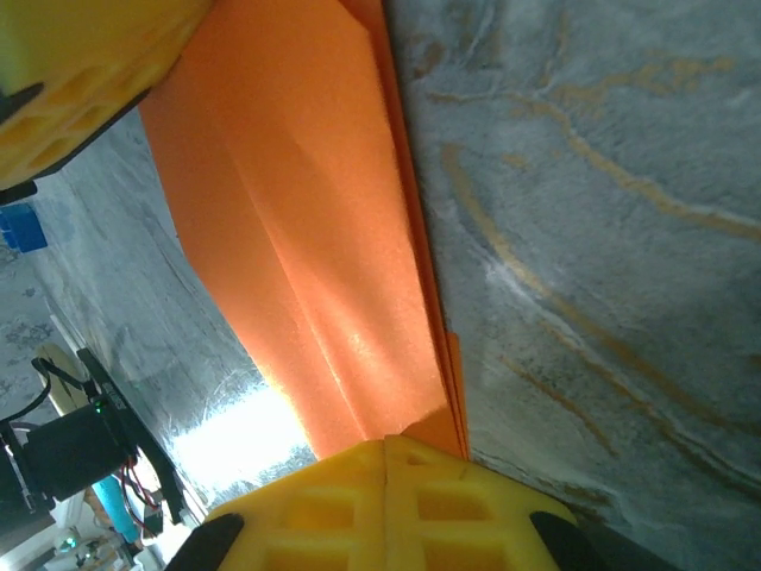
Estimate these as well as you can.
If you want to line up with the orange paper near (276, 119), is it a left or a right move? Left.
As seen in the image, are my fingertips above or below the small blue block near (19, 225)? Below.
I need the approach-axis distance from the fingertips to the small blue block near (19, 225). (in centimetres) 28.8 centimetres.
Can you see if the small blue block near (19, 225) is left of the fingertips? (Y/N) Y.
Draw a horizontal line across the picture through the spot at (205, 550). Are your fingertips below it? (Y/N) N.
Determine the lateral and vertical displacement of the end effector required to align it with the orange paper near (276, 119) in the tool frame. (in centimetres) Left by 2.0 centimetres, up by 6.4 centimetres.
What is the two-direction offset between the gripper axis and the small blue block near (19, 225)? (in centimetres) Left by 29.3 centimetres, down by 4.2 centimetres.
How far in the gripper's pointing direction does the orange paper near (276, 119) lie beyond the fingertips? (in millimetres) 17 millimetres.
